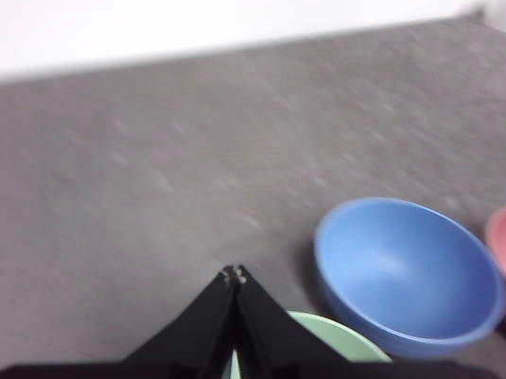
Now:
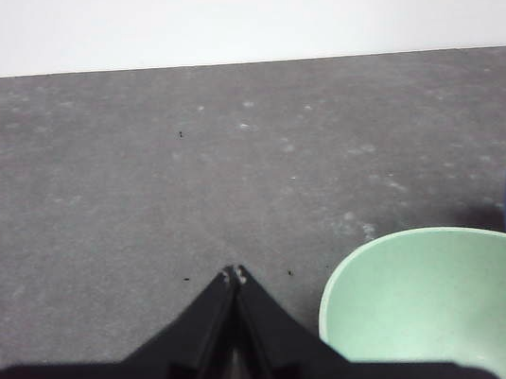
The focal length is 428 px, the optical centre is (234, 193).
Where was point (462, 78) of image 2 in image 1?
[311, 83]
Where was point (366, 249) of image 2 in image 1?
hidden
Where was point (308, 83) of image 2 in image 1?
[178, 95]
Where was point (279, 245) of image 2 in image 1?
[156, 302]
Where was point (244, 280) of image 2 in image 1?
on the gripper
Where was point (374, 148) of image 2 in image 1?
[234, 179]
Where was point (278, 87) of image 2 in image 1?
[150, 101]
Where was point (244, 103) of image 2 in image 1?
[117, 127]
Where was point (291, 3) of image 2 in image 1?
[155, 6]
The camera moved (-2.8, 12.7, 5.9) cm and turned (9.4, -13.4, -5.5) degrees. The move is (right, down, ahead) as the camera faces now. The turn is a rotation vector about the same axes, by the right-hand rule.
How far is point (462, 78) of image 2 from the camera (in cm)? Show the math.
In image 1: (311, 83)
Lens distortion: small
With the camera's turn undone = (311, 83) rotated by (-9.4, 13.4, 5.5) degrees = (425, 163)
Shift in y = 163 - 78 = 85 px
Pixels from centre = 163 - 193 = -30 px
Depth = (focal length * move down - pixels from centre * move ahead) / shift = (428 * 12.7 - (-30) * 5.9) / 85 = (5435.6 - (-177)) / 85 = 5612.6 / 85 = 66.0 cm
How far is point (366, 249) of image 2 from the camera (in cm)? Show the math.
In image 1: hidden, so can't triangulate
Depth ~ 21.5 cm
